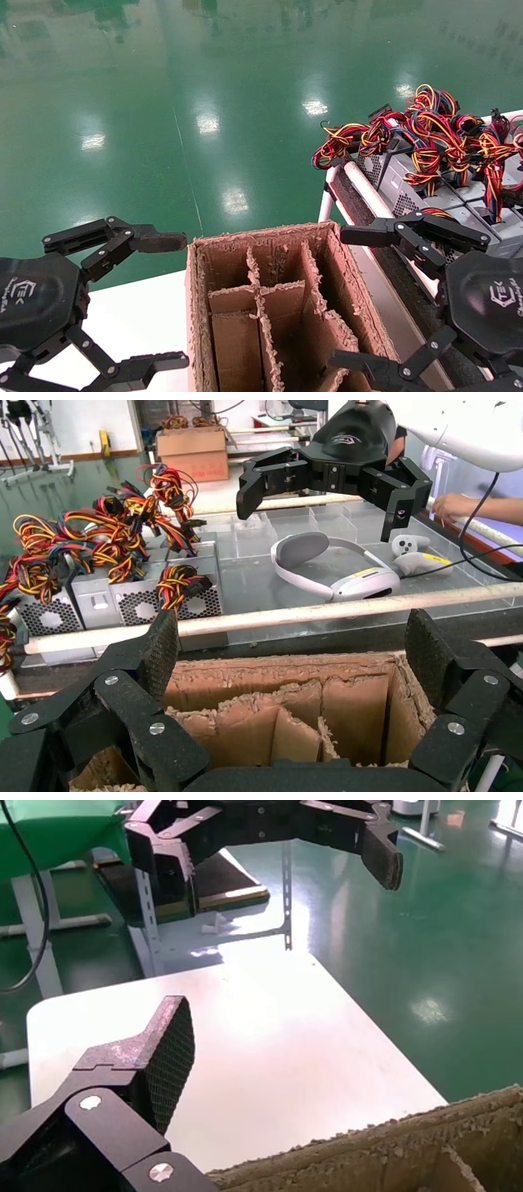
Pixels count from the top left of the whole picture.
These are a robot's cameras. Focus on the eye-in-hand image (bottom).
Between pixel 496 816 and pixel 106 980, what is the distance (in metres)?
3.803

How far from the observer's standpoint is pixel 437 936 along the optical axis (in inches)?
107.78

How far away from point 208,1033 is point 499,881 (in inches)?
115.22

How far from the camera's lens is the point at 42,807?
1422mm

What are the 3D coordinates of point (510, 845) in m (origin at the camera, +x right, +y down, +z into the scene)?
(1.942, -1.183, 3.839)

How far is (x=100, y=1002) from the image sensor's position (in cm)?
106.3

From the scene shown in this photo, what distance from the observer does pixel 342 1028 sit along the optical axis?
39.40 inches

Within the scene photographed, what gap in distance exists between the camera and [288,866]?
5.944 feet

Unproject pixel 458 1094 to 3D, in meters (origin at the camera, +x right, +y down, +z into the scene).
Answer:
(0.700, 0.350, 1.791)

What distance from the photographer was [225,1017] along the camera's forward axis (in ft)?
3.376

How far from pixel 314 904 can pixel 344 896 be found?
0.216 metres

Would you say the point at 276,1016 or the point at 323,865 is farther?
the point at 323,865

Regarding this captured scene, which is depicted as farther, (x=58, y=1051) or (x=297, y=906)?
(x=297, y=906)

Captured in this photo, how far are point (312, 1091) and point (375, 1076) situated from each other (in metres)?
0.118

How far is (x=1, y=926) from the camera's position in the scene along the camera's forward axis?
267.9 cm

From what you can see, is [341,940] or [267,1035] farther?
[341,940]

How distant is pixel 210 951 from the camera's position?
195.8 cm
